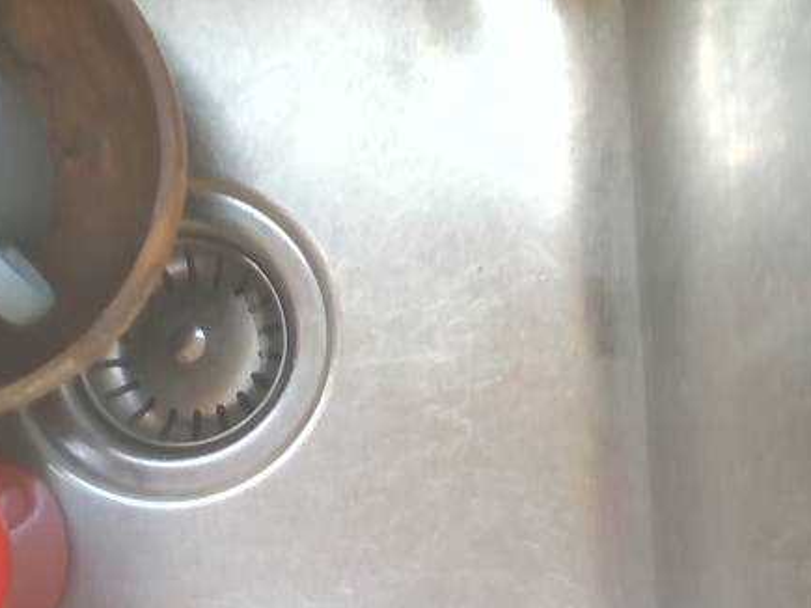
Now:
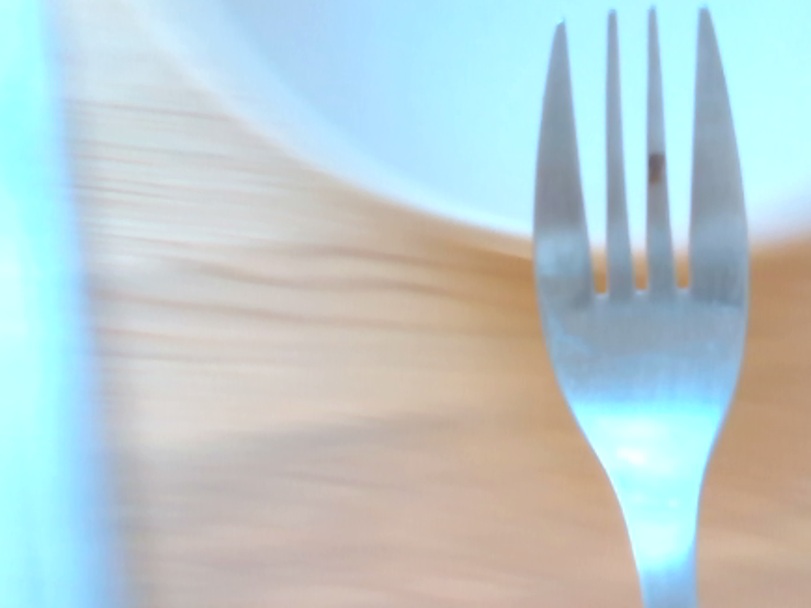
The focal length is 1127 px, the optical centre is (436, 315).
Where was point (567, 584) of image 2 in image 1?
out of view
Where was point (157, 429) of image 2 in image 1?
out of view
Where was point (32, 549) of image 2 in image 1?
out of view
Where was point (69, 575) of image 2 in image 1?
out of view
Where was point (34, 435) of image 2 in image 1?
out of view
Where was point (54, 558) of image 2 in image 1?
out of view
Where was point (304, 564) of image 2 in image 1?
out of view
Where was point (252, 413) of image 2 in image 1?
out of view
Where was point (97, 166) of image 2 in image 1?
out of view
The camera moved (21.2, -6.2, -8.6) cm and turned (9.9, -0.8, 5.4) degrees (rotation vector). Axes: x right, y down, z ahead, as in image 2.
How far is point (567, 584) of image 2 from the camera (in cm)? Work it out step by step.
Same point in image 1: out of view, so can't triangulate
Depth ≈ 26.4 cm
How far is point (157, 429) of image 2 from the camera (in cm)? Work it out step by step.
Same point in image 1: out of view, so can't triangulate
Depth ≈ 27.8 cm
